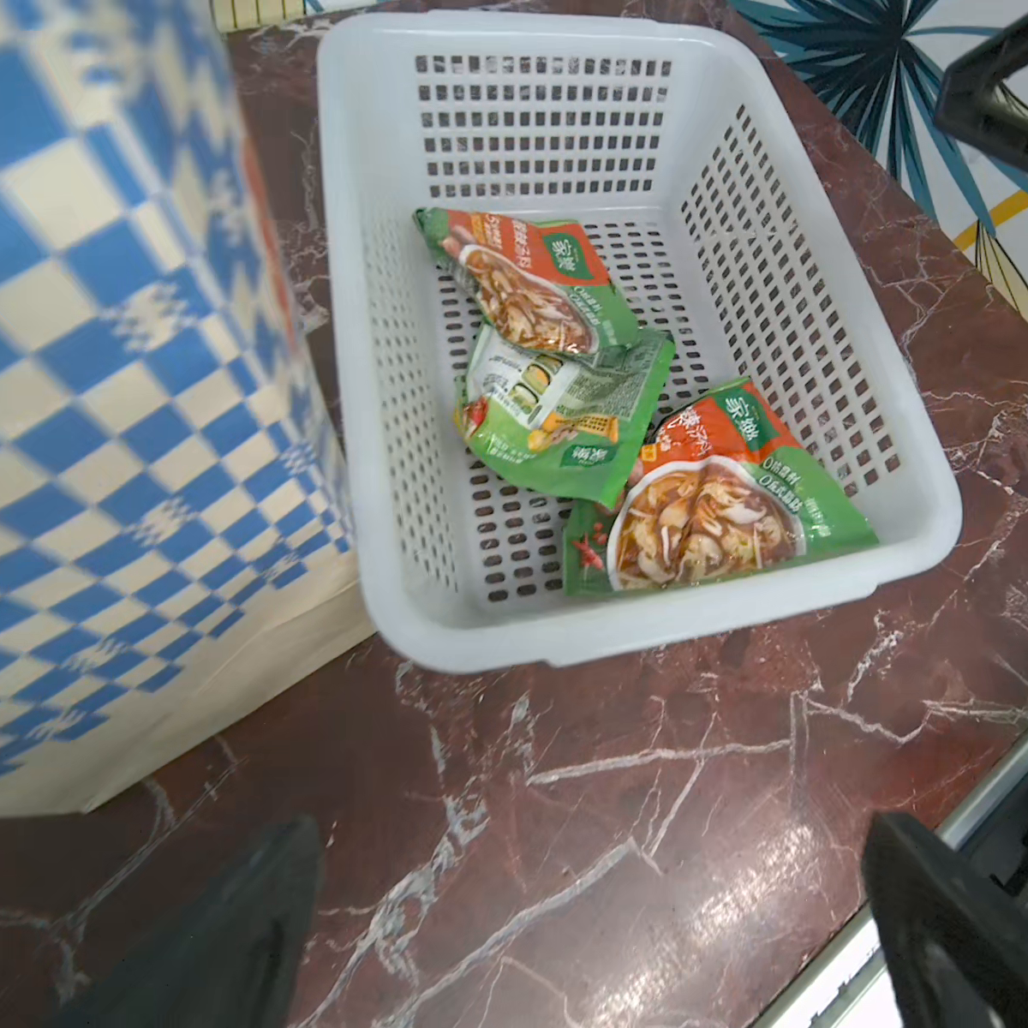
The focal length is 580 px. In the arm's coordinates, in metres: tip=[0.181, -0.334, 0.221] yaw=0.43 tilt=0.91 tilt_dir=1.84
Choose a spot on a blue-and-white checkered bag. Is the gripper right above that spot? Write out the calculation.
Blue-and-white checkered bag: at (57, 458)
Where the gripper would land: (506, 807)
Offset right in the image ≈ -0.099 m
Offset up in the image ≈ 0.058 m
Image right, in the arm's axes = (cos(yaw), sin(yaw)) = (cos(0.43), sin(0.43)) = (0.909, 0.417)
Image up, in the arm's axes = (-sin(yaw), cos(yaw)) = (-0.417, 0.909)
Move = offset right × image right + offset up × image up = -0.099 × (0.909, 0.417) + 0.058 × (-0.417, 0.909) = (-0.114, 0.011) m
Target = tip + move = (0.181, -0.334) + (-0.114, 0.011) = (0.067, -0.323) m
Distance to move = √((-0.114)² + 0.011²) = 0.115 m
Lined up (within 0.02 m)? 0.115 ≥ 0.02, so no
